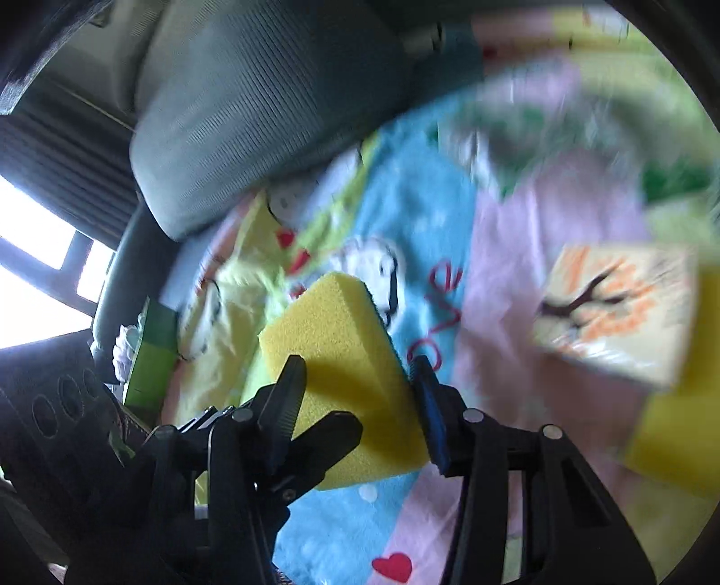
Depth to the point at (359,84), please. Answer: 225 mm.
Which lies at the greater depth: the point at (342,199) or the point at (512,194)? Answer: The point at (342,199).
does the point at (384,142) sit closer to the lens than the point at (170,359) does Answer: Yes.
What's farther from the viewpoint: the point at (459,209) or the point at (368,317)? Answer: The point at (459,209).
